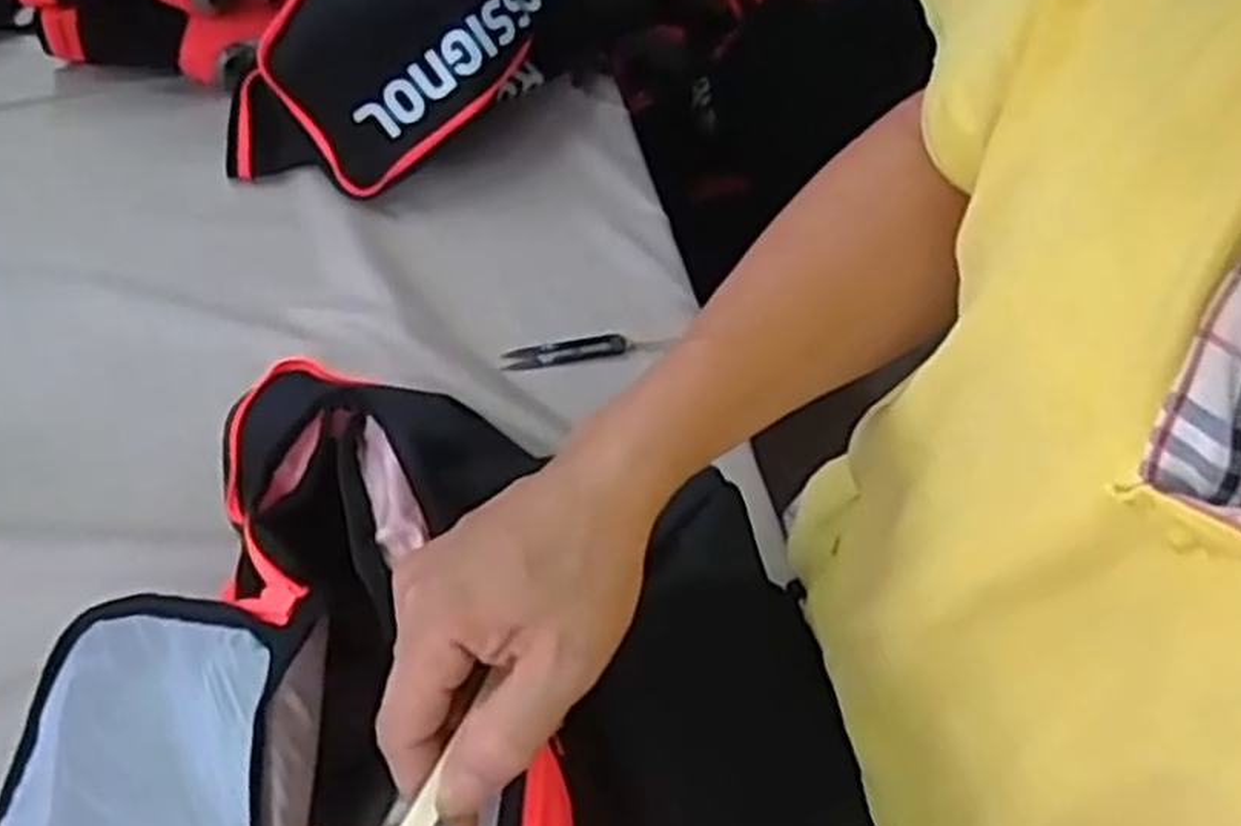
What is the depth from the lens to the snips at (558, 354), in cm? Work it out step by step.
Edges: (502, 362), (629, 342)
Actual size across the line of sight ≈ 10.3 cm
Apparent size = √((629 − 502)² + (362 − 342)²) = 129 px
Focal length ≈ 1070 px
Distance = focal length × actual size / apparent size = 1070 × 10.3 / 129 = 85.4 cm
